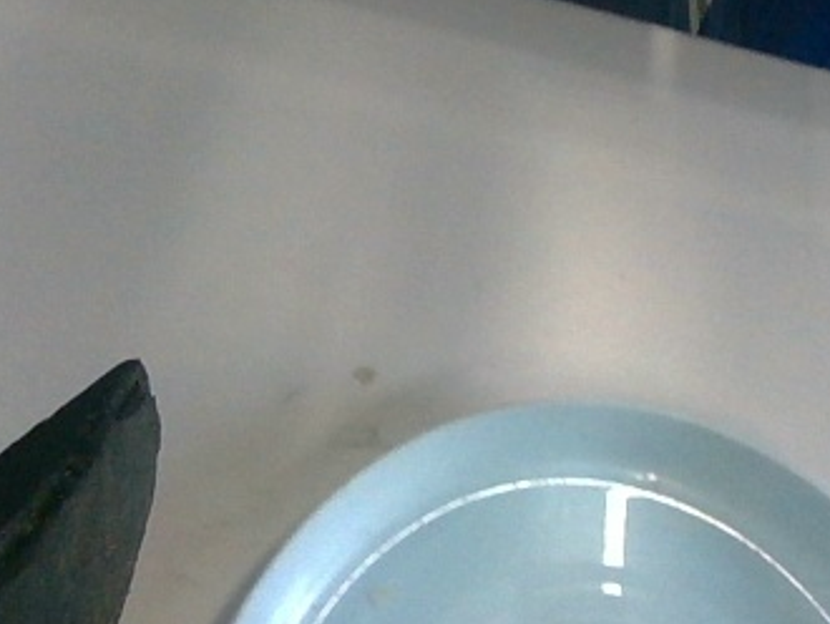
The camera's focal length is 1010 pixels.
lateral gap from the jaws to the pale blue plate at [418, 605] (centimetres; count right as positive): -2.6
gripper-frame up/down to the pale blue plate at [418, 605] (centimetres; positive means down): +13.4
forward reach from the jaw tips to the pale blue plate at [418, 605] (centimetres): 7.5
